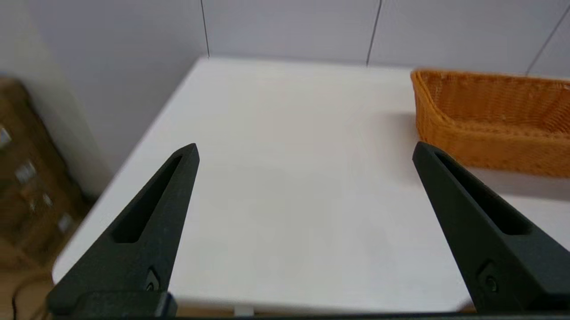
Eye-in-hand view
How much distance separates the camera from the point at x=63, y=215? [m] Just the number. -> 1.108
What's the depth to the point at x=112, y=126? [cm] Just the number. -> 88.1
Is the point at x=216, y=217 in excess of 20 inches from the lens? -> No.
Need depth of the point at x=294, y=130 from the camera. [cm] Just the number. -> 49.8
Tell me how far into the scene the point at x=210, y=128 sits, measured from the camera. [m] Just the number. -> 0.488
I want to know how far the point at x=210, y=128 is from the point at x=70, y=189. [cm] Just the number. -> 98.3
